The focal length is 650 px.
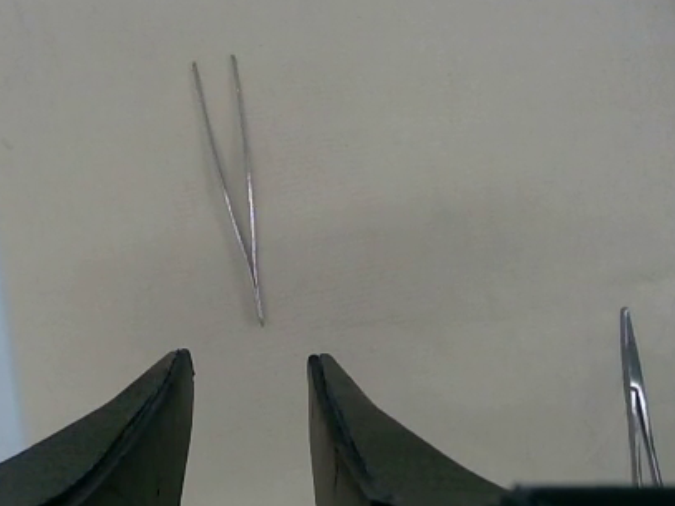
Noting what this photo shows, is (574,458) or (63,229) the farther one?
(574,458)

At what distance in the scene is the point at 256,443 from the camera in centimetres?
33.9

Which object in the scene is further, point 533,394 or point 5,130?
point 533,394

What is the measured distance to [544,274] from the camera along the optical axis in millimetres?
355

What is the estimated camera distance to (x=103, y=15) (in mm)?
328

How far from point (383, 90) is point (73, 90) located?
0.522ft

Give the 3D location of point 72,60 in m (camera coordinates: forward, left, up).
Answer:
(0.326, 0.136, 0.098)

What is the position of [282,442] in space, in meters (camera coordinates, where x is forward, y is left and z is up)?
(0.340, 0.029, -0.100)

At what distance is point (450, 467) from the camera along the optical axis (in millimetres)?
84

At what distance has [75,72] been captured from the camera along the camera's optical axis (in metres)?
0.327

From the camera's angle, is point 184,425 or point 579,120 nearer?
point 184,425

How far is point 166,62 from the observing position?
1.089 ft

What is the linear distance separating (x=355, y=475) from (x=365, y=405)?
2.9 cm

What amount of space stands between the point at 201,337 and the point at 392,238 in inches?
4.42

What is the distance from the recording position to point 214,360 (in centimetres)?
33.6

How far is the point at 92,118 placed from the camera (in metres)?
0.328

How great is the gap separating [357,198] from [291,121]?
0.171ft
